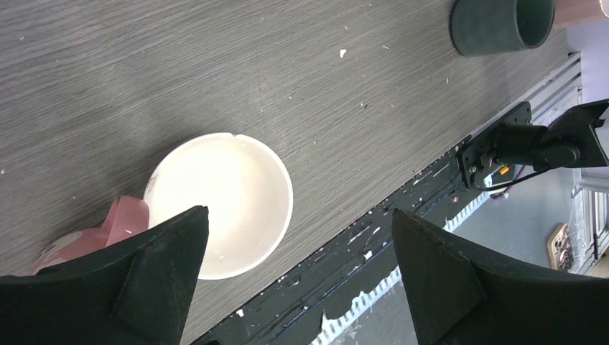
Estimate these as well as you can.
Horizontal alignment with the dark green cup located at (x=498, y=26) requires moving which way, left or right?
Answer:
right
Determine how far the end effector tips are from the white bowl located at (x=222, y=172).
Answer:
15.2cm
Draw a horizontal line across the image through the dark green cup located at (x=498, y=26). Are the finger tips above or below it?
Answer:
below
